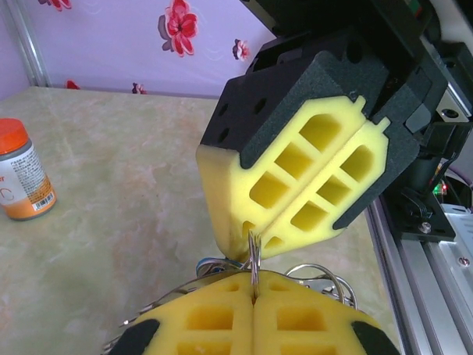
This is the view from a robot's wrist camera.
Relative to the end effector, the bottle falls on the left.
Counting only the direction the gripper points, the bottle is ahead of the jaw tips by 21.3 centimeters.
